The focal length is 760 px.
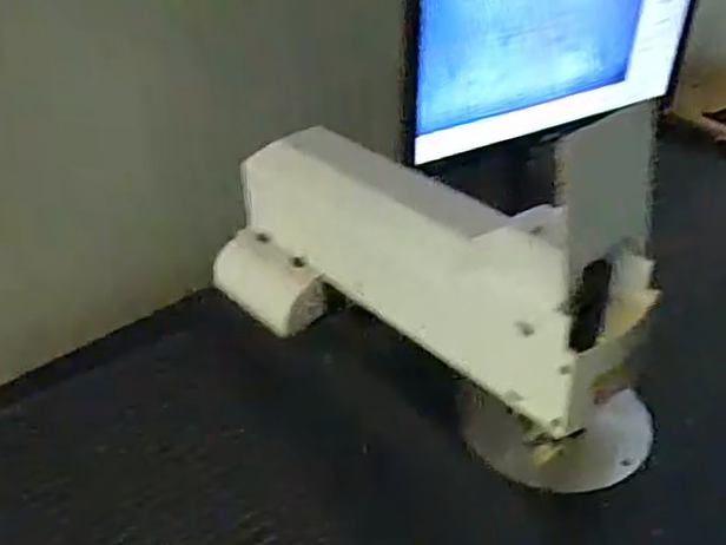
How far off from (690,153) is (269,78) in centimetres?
72.7

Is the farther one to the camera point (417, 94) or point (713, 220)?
point (713, 220)

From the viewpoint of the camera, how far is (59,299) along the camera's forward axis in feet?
3.597

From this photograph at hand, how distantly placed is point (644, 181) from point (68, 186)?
784mm

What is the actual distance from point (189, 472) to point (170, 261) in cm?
49.6

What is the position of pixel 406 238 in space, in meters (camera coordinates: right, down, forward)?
(0.041, -0.032, 0.729)

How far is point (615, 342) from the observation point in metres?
0.646

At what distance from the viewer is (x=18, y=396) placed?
77.4 centimetres

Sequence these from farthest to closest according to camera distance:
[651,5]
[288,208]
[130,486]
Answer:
[651,5] → [288,208] → [130,486]

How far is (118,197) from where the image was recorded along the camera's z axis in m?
1.104

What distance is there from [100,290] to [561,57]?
720 millimetres

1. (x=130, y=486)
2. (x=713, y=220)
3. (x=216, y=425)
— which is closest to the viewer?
(x=130, y=486)

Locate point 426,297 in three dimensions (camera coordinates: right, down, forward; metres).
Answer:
(0.061, 0.024, 0.734)

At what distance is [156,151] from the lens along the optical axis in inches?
43.42

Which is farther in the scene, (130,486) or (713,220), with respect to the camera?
(713,220)

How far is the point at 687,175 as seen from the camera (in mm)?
1322

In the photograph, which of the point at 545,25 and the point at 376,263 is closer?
the point at 376,263

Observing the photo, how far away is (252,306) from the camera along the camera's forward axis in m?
0.902

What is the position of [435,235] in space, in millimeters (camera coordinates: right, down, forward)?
(68, -35, 711)

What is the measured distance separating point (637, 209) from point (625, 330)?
0.340 feet

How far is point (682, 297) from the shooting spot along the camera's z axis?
139.7cm

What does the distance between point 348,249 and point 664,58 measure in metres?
0.605

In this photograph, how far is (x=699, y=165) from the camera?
1306 mm
